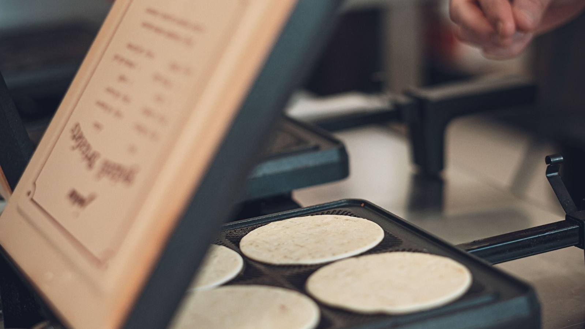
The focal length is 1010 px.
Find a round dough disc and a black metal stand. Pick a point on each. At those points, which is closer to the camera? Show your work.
Round dough disc: at (389, 282), depth ~ 66.1 cm
Black metal stand: at (438, 113), depth ~ 107.1 cm
Comparison: 66.1 < 107.1
Closer: round dough disc
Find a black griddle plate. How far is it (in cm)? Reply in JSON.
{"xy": [297, 161], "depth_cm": 90.6}
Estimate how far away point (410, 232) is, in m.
0.729
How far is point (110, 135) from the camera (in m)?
0.642
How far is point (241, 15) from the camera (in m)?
0.590
